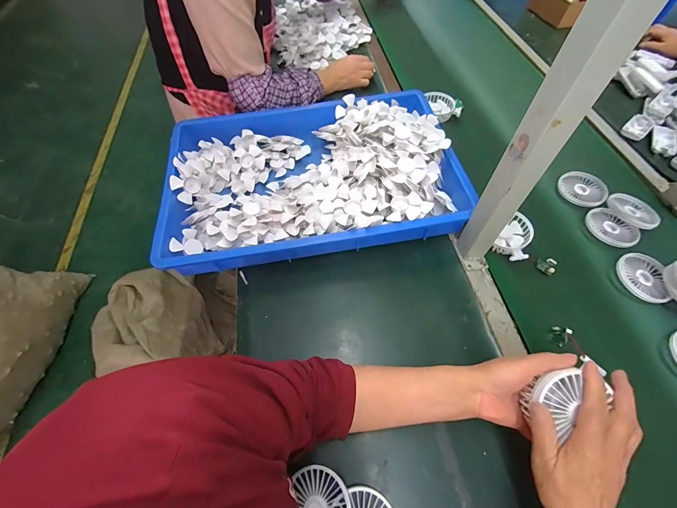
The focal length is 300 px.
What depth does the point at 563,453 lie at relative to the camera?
0.981 ft

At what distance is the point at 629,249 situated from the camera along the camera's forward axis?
20.91 inches

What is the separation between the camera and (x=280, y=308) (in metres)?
0.521

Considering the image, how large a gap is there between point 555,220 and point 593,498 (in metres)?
0.453

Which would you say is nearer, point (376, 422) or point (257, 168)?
point (376, 422)

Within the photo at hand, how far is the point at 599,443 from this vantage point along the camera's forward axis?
11.44 inches

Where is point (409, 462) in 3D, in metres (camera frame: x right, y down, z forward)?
(0.094, 0.277, 0.400)

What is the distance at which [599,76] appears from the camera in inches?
10.92

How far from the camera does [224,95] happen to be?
776 millimetres

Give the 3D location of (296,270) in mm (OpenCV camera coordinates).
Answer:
(-76, 30, 549)

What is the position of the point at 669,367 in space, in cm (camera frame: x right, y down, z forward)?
(49.9, 17.1, 45.6)

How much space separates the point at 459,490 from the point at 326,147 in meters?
0.652

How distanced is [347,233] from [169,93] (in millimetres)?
652

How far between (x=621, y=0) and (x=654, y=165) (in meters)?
0.630

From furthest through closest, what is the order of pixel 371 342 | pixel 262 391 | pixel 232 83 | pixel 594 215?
pixel 232 83 > pixel 594 215 > pixel 371 342 > pixel 262 391

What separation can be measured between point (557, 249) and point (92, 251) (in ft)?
5.812

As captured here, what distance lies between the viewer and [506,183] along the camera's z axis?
0.391m

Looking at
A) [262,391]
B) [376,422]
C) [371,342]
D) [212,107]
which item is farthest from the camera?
[212,107]

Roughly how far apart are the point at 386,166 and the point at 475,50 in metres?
0.726

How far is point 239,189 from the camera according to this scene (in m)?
0.622

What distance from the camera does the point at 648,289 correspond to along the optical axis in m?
0.502
